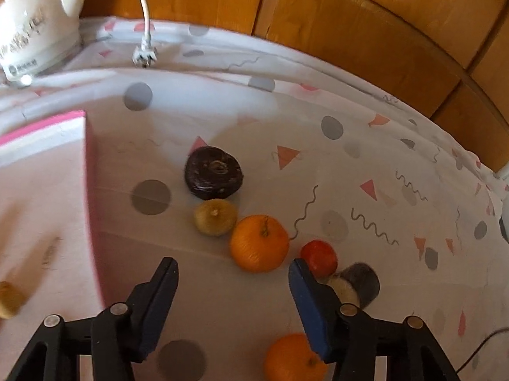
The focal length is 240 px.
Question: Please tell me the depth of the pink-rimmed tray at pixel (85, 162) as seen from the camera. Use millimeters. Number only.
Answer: 145

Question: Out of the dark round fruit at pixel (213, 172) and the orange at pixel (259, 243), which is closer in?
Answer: orange

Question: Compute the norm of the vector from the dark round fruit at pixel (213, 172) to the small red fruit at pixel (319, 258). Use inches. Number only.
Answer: 4

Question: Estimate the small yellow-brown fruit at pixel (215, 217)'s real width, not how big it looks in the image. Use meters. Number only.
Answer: 0.03

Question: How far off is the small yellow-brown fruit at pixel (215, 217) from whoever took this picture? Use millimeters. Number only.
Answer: 159

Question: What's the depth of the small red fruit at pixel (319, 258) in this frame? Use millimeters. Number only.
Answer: 160

